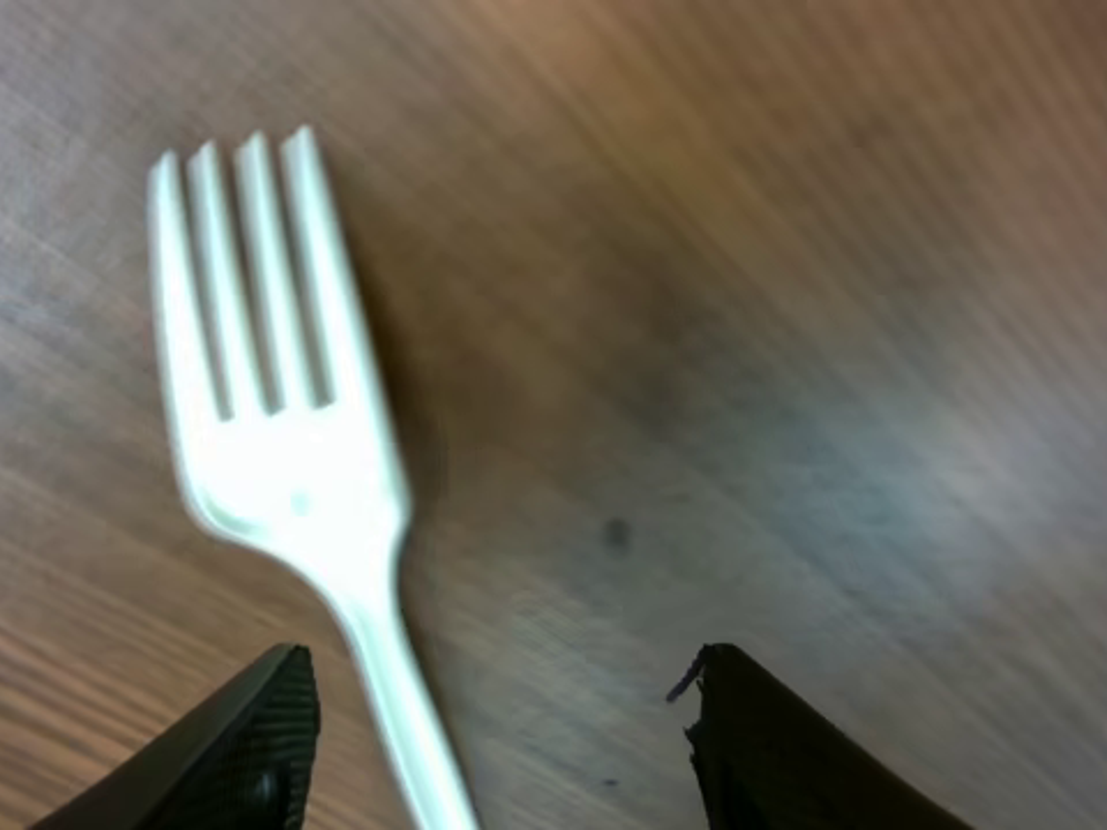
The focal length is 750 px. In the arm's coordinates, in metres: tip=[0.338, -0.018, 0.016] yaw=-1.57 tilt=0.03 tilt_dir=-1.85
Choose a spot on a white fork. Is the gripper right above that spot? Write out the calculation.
White fork: at (294, 487)
Spot straight below the gripper: (502, 540)
Gap right in the image ≈ -0.032 m
Gap up in the image ≈ 0.012 m
Image right, in the arm's axes = (cos(yaw), sin(yaw)) = (cos(-1.57), sin(-1.57)) = (0.001, -1.000)
Image up, in the arm's axes = (-sin(yaw), cos(yaw)) = (1.000, 0.001)
Move = gap right × image right + gap up × image up = -0.032 × (0.001, -1.000) + 0.012 × (1.000, 0.001) = (0.012, 0.032) m
Target = tip + move = (0.338, -0.018) + (0.012, 0.032) = (0.350, 0.014) m
Distance to move = √(0.012² + 0.032²) = 0.034 m
Lined up (within 0.02 m)? 0.034 ≥ 0.02, so no
